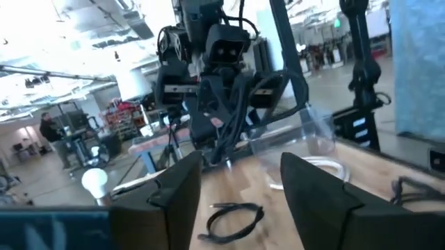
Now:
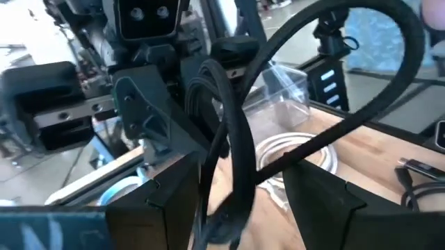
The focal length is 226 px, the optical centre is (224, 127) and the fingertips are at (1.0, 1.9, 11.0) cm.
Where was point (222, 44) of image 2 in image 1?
[261, 73]
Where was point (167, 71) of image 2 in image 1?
[227, 81]
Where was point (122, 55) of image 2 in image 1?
[207, 68]
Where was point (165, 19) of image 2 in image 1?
[233, 56]
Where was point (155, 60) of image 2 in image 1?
[222, 74]
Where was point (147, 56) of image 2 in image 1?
[219, 71]
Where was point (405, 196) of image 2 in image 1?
[393, 199]
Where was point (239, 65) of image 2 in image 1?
[268, 88]
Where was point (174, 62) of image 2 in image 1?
[231, 77]
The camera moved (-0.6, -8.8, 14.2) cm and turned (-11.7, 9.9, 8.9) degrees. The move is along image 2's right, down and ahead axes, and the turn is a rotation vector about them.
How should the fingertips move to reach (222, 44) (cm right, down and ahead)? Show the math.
Same point in image 1: (261, 73)
Lens distortion: small
With the camera's turn undone = (261, 73) rotated by (11.7, -9.9, -8.9) degrees = (210, 19)
Disparity in y = 19 − 44 = -25 px
Pixels from centre = 19 − 127 = -108 px
Depth = (focal length × move down − pixels from centre × move ahead) ÷ disparity = (226 × (-8.8) − (-108) × 14.2) ÷ (-25) = (-1988.8 − (-1533.6)) ÷ (-25) = -455.2 ÷ (-25) = 18.2 cm
Right of the camera = (x − centre x) × depth ÷ focal length = (222 − 224) × 18.2 ÷ 226 = -0.2 cm
Down from the camera = (y − centre y) × depth ÷ focal length = (44 − 127) × 18.2 ÷ 226 = -6.7 cm
Offset = (right, down, depth) − fingertips = (-0.2, -6.7, 18.2) − (1.0, 1.9, 11.0) = (-1.2, -8.6, 7.2) cm
Between the fingers? no
